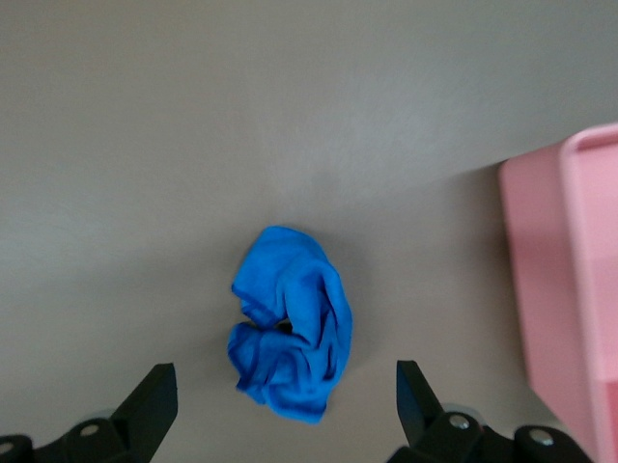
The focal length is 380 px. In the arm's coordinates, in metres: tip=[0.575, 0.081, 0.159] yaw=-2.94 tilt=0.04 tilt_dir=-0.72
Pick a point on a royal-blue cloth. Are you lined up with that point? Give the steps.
Royal-blue cloth: at (286, 282)
Where the gripper would land: (299, 299)
Error right in the image ≈ -0.010 m
Error up in the image ≈ 0.011 m
Image right, in the arm's axes = (cos(yaw), sin(yaw)) = (cos(-2.94), sin(-2.94)) = (-0.980, -0.200)
Image up, in the arm's axes = (-sin(yaw), cos(yaw)) = (0.200, -0.980)
Move = error right * image right + error up * image up = -0.010 * (-0.980, -0.200) + 0.011 * (0.200, -0.980) = (0.012, -0.009) m
New position = tip + move = (0.575, 0.081) + (0.012, -0.009) = (0.587, 0.072) m
Distance to move = sqrt(0.012^2 + (-0.009)^2) = 0.015 m
Lined up (within 0.02 m)? 0.015 < 0.02, so yes
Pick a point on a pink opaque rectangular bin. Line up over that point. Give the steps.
Pink opaque rectangular bin: at (558, 187)
Where the gripper would land: (299, 299)
Error right in the image ≈ 0.170 m
Error up in the image ≈ 0.081 m
Image right, in the arm's axes = (cos(yaw), sin(yaw)) = (cos(-2.94), sin(-2.94)) = (-0.980, -0.200)
Image up, in the arm's axes = (-sin(yaw), cos(yaw)) = (0.200, -0.980)
Move = error right * image right + error up * image up = 0.170 * (-0.980, -0.200) + 0.081 * (0.200, -0.980) = (-0.150, -0.113) m
New position = tip + move = (0.575, 0.081) + (-0.150, -0.113) = (0.425, -0.032) m
Distance to move = sqrt((-0.150)^2 + (-0.113)^2) = 0.188 m
Lined up to begin with (within 0.02 m)? 0.188 >= 0.02, so no
